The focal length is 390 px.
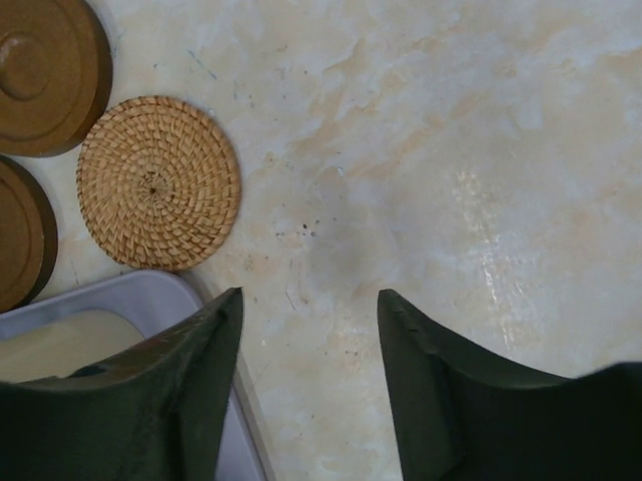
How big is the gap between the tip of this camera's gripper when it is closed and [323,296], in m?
0.09

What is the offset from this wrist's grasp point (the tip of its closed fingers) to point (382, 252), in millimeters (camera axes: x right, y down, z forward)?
(39, -15, 77)

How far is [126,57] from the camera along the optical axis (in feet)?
0.77

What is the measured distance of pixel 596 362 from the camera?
0.22 meters

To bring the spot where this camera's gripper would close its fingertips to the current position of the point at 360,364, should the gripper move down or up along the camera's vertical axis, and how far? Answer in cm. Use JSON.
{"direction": "down", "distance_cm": 5.2}

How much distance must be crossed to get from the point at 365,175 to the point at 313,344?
105 mm

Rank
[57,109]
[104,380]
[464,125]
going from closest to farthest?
[104,380] < [464,125] < [57,109]

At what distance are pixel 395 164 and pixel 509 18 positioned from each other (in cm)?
9.5

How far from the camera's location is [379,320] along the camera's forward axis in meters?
0.14

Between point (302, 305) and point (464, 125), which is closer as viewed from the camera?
point (464, 125)

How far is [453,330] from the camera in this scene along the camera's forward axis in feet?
0.74

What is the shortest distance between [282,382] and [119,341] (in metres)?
0.10

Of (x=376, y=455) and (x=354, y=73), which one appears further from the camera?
(x=376, y=455)

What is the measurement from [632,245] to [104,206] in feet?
0.99

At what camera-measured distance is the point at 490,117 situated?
0.21 metres

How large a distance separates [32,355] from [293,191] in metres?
0.16

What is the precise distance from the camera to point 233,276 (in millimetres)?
241

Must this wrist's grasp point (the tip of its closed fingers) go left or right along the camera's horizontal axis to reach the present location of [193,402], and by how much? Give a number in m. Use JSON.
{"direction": "left", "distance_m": 0.025}

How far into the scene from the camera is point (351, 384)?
23.8cm

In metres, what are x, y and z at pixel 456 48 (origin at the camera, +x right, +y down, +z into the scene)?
(0.073, -0.105, 0.209)

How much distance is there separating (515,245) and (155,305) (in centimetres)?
21.7

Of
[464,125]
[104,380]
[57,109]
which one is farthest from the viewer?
[57,109]

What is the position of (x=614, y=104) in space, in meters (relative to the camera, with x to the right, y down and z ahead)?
(0.151, -0.072, 0.200)

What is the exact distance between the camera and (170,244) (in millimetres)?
240

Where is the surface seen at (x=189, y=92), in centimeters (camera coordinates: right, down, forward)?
(-7.8, -9.0, 23.3)

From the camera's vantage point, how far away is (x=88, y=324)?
0.23 meters
